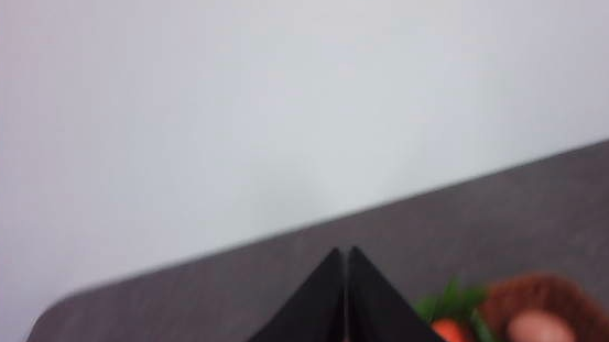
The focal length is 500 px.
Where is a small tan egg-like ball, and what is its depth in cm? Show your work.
Pixel: (542, 337)
Endpoints: (508, 337), (575, 337)
Span in the image = 575 - 508 = 67 px
Actual span ≈ 5.8 cm
Distance from the camera = focal length * actual span / span in the image = 500 * 5.8 / 67 = 43.3 cm
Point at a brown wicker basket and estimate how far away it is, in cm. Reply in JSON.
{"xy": [602, 340], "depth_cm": 43.8}
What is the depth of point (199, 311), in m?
0.66
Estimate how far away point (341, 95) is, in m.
0.74
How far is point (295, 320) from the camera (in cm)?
8.7
